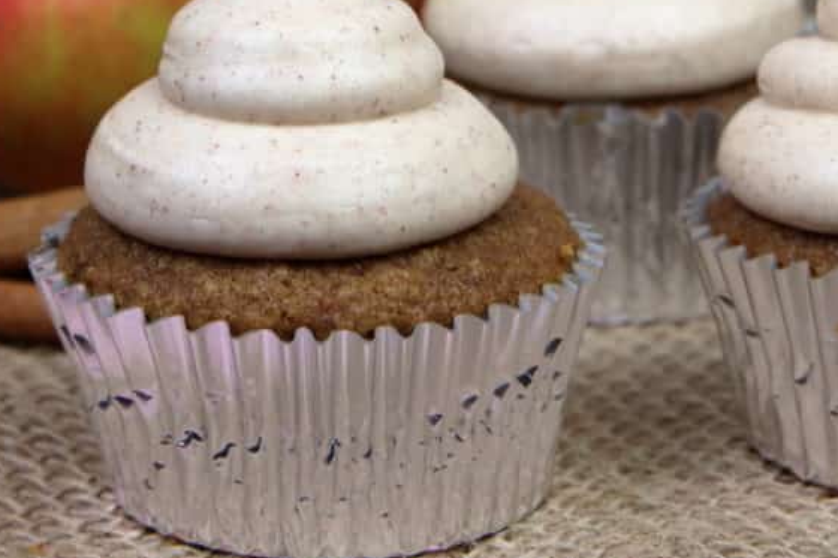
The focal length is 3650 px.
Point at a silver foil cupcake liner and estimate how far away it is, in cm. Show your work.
Pixel: (325, 419)
Endpoints: (90, 415), (558, 419)
Span in the image = √((558 - 90)² + (419 - 415)²) = 468 px
Real span ≈ 5.4 cm
Distance from the camera = focal length · real span / span in the image = 3650 · 5.4 / 468 = 42.1 cm
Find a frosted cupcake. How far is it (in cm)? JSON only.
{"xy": [617, 42], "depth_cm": 49.0}
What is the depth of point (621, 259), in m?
0.51
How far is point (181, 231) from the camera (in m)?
0.42
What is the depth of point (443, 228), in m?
0.42
